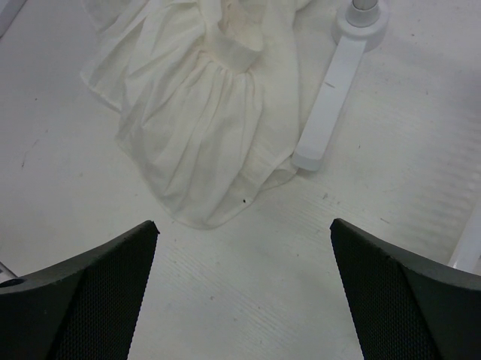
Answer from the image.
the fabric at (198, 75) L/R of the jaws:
Left
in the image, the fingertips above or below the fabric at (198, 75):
Below
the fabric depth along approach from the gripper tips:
204 mm
